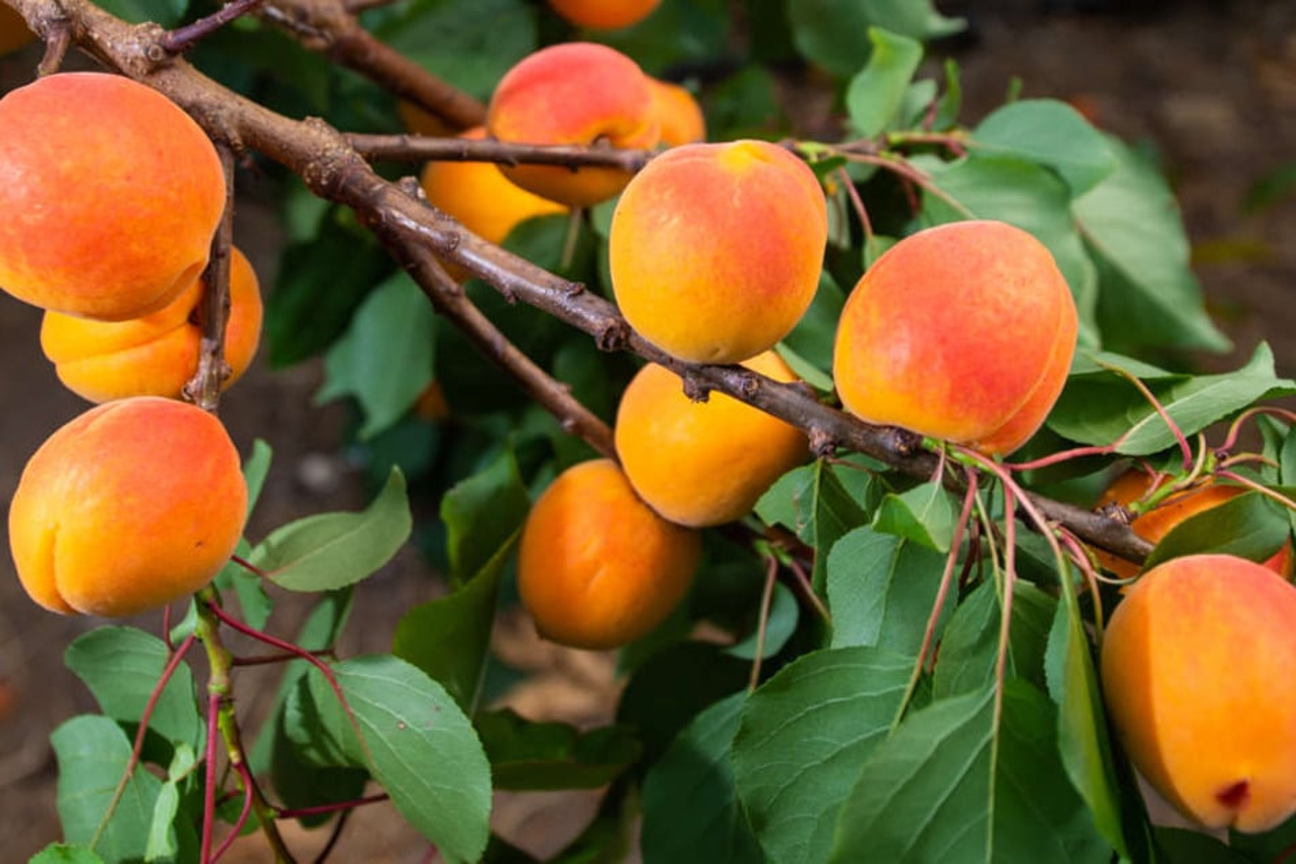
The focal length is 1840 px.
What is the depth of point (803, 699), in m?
0.330
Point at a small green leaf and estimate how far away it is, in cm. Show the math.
Position in the image: (337, 543)
Endpoints: (266, 573), (409, 513)
Size in pixels = √((409 - 266)² + (573 - 513)²) = 155 px
Actual size ≈ 3.1 cm
Depth = focal length × actual size / size in pixels = 1840 × 3.1 / 155 = 36.8 cm
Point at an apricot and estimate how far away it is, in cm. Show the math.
Position in the image: (958, 337)
Endpoints: (836, 380), (1070, 296)
Size in pixels = √((1070 - 836)² + (380 - 296)²) = 249 px
Actual size ≈ 4.4 cm
Depth = focal length × actual size / size in pixels = 1840 × 4.4 / 249 = 32.5 cm
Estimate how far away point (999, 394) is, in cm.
32.1
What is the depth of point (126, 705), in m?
0.380
